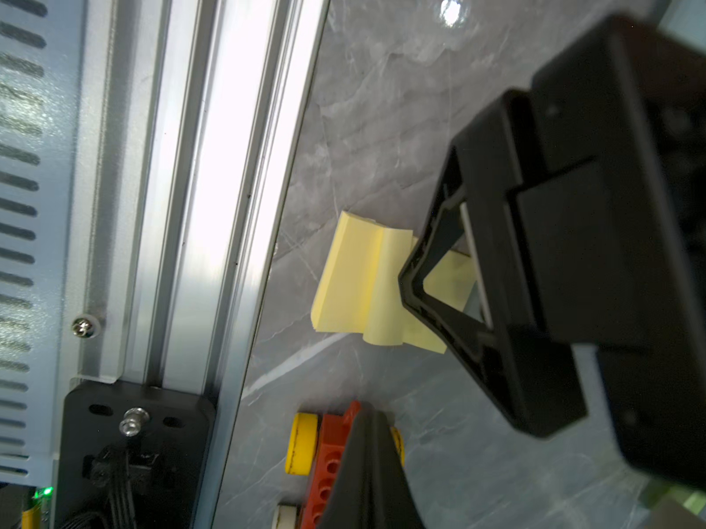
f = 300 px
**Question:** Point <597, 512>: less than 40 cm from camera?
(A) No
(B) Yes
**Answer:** B

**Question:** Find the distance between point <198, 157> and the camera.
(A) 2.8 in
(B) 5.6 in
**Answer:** B

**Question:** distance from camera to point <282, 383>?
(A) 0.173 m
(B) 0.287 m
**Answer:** A

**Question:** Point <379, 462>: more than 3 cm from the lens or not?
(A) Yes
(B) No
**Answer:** A

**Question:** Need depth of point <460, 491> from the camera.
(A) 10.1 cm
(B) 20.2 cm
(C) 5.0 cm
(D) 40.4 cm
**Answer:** B

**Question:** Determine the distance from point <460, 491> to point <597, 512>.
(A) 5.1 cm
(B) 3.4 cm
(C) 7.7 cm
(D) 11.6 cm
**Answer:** D

